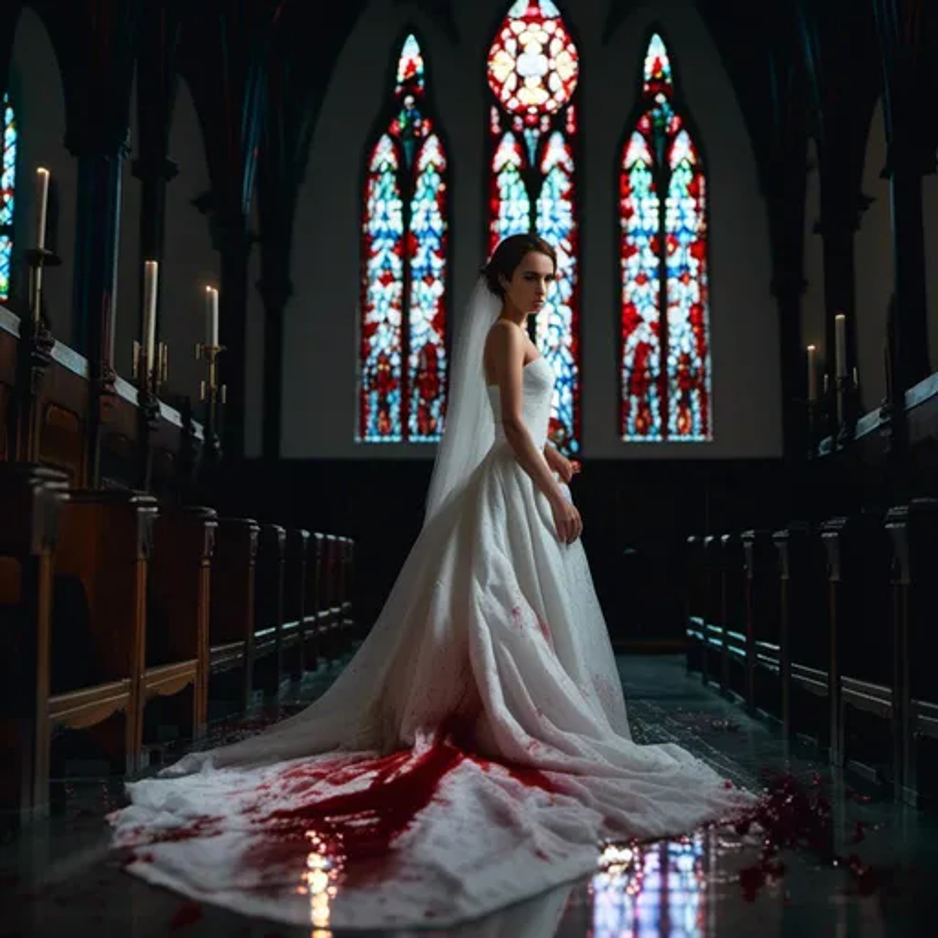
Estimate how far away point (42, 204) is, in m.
5.20
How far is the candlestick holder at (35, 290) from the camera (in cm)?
530.1
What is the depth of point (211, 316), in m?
7.30
